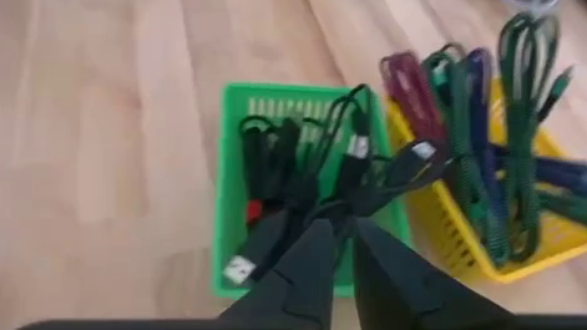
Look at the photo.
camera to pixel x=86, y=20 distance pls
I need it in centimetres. 39.1 centimetres.
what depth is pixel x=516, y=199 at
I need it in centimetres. 25.6 centimetres.
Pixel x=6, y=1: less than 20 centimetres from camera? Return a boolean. False
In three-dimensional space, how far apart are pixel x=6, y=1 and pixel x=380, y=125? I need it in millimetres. 375 millimetres.
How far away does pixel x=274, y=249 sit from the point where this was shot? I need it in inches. 8.7 inches.
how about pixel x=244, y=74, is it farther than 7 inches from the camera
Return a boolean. True
